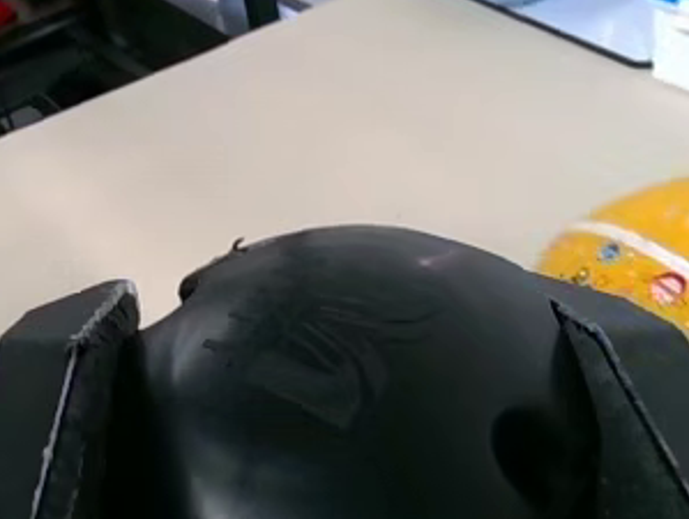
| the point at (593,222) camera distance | 33.4 cm |
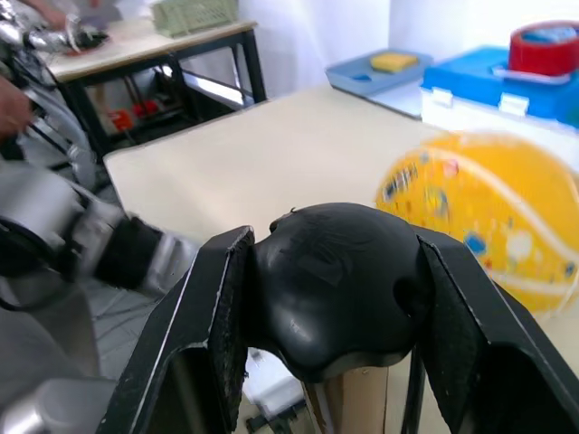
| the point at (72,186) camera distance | 27.6 cm |
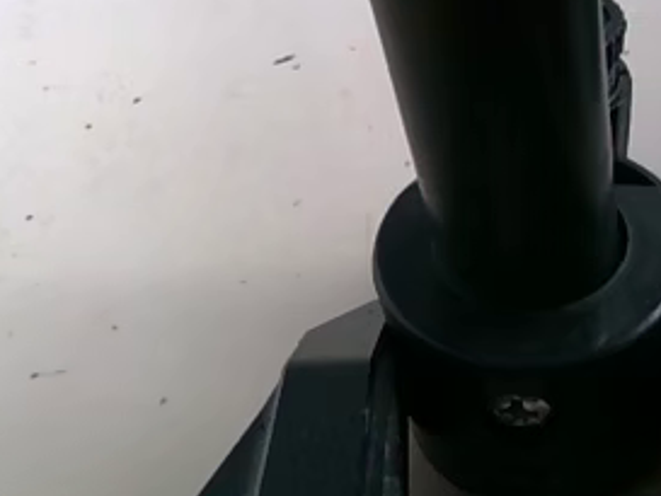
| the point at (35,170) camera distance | 14.0 cm |
